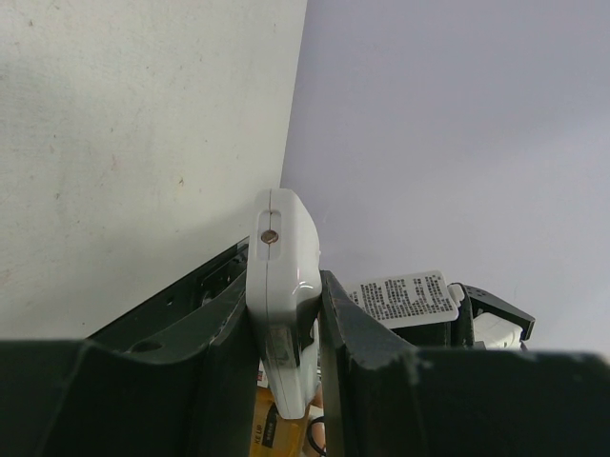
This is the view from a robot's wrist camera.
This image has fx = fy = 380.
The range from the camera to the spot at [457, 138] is 72.9cm.
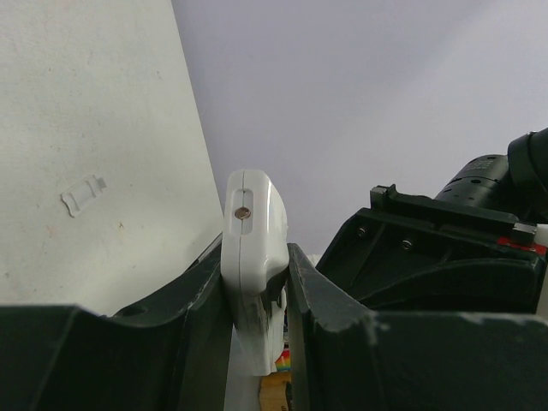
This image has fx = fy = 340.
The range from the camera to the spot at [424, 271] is 17.1cm.
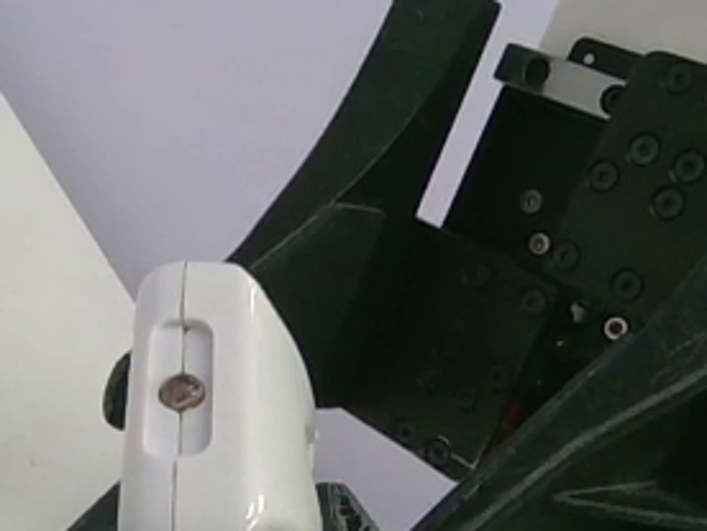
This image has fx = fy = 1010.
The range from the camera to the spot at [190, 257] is 83.0cm.
